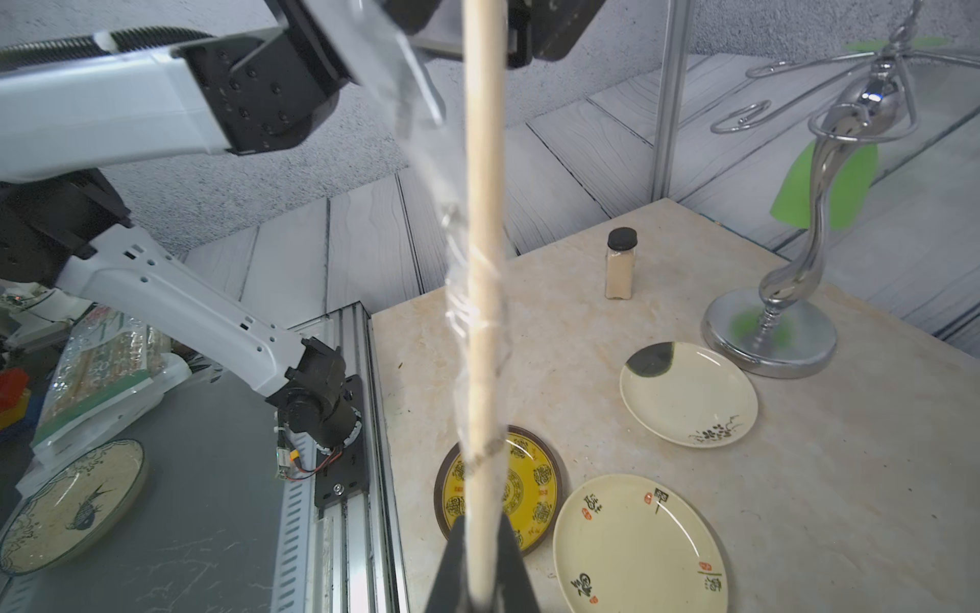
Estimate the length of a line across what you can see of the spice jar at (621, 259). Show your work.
True size ≈ 11.2 cm
Opposite edges: (619, 299), (623, 226)
Size in the image = √((623 − 619)² + (299 − 226)²) = 73 px
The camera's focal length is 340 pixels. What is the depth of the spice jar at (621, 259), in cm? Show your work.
Distance from the camera = focal length × true size ÷ size in the image = 340 × 11.2 ÷ 73 = 52.2 cm
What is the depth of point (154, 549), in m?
0.440
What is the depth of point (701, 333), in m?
0.500
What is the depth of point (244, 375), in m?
0.373
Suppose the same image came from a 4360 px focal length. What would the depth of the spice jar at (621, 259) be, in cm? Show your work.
Distance from the camera = focal length × true size ÷ size in the image = 4360 × 11.2 ÷ 73 = 668.9 cm
